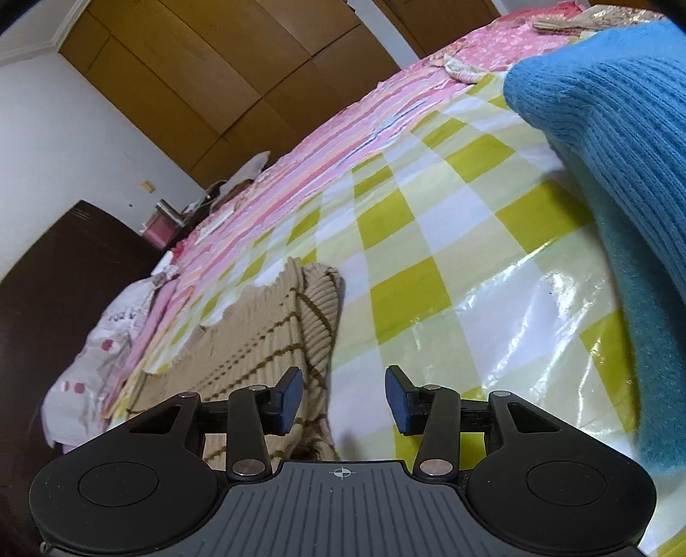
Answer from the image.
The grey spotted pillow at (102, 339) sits 75 centimetres from the camera.
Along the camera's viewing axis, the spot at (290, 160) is 94 centimetres out.
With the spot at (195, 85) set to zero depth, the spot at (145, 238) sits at -25 centimetres.
